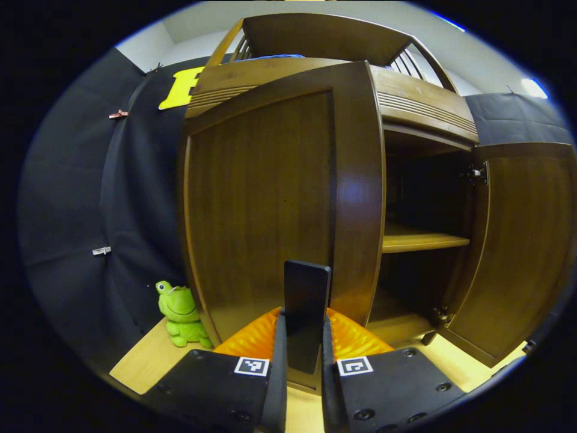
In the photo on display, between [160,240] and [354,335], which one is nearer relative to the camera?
[354,335]

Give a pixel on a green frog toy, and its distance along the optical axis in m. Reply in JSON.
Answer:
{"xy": [181, 307], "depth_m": 0.387}

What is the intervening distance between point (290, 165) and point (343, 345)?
15.0 cm

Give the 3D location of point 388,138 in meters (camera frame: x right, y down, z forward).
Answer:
(0.202, -0.183, 0.326)

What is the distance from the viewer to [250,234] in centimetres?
18.9

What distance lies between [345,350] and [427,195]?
0.531 m

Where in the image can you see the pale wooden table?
[149, 360]

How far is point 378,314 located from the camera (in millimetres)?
450

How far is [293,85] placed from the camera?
13.9cm

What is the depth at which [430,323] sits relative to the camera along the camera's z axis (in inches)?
13.16

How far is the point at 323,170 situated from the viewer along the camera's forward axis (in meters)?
0.140

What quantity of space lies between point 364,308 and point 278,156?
16.2 centimetres

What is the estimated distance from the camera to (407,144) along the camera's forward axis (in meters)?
0.349

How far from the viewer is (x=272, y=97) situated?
0.503ft

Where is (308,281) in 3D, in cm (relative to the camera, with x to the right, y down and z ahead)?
(1.1, 4.3, 10.6)

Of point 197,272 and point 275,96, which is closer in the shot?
point 275,96

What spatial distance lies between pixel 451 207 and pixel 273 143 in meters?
0.428

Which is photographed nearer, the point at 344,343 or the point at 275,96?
the point at 344,343

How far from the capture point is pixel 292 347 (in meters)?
0.116
